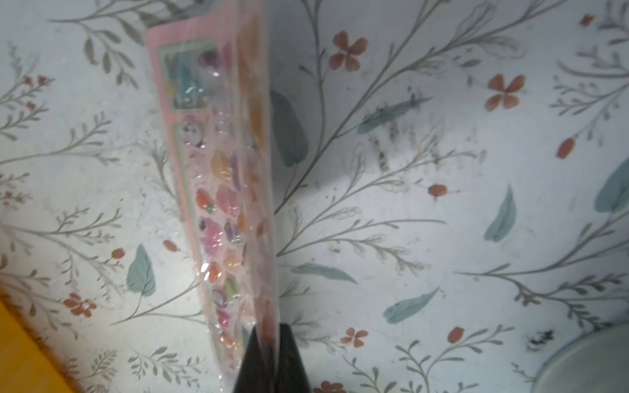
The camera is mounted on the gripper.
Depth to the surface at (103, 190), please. 12.0 cm
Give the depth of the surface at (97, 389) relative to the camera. 17.6 cm
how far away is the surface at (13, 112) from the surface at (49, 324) 12.6 cm
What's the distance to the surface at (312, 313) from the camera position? 15.6 cm
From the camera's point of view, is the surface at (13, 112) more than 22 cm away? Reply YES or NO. NO
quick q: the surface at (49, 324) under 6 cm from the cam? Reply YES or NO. NO
